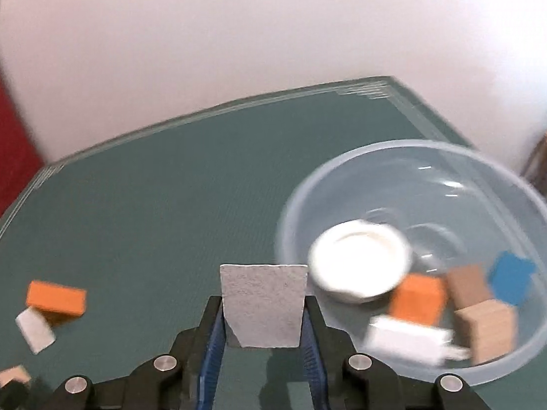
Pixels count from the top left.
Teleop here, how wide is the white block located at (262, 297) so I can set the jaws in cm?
3.1
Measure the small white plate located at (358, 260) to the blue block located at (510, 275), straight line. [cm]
11.2
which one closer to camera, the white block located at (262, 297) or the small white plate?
white block
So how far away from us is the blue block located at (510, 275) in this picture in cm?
15.7
